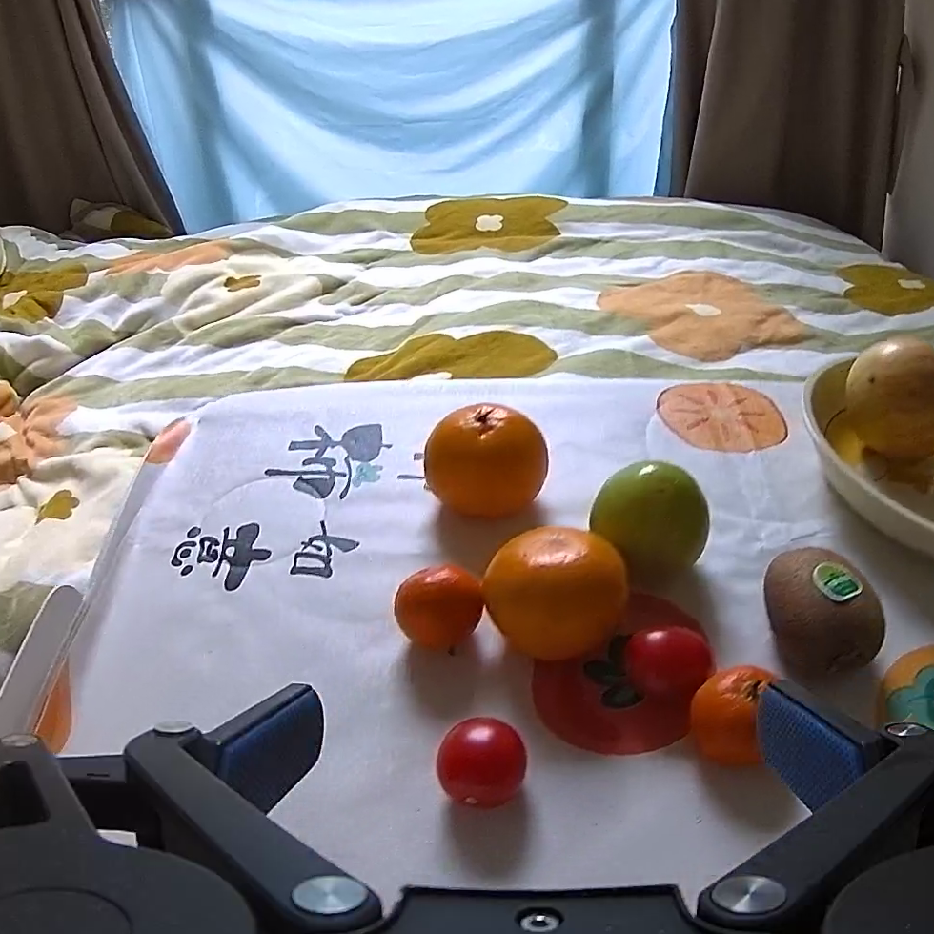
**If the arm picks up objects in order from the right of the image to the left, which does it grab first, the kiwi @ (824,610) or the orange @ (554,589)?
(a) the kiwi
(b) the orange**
(a) the kiwi

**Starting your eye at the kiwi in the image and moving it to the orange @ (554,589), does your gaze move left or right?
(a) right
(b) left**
(b) left

